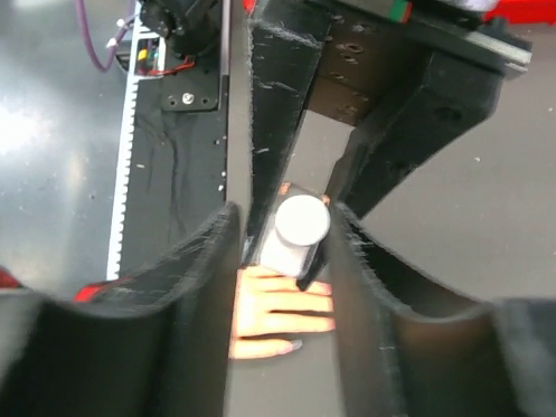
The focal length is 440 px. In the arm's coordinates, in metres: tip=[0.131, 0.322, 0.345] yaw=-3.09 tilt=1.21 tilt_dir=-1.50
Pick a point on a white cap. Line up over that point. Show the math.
White cap: pixel (301, 216)
Where the gripper would land: (284, 211)
Gap right in the image ≈ 0.006 m
Gap up in the image ≈ -0.003 m
Image right, in the arm's axes = (cos(yaw), sin(yaw)) = (cos(-3.09), sin(-3.09)) = (-0.999, -0.052)
Image up, in the arm's axes = (-sin(yaw), cos(yaw)) = (0.052, -0.999)
Move = gap right * image right + gap up * image up = 0.006 * (-0.999, -0.052) + (-0.003) * (0.052, -0.999) = (-0.006, 0.003) m
Goal = tip + move = (0.131, 0.322) + (-0.006, 0.003) = (0.125, 0.325) m
Length of the move = sqrt((-0.006)^2 + 0.003^2) = 0.007 m
Lined up to begin with (within 0.02 m)? 0.007 < 0.02, so yes
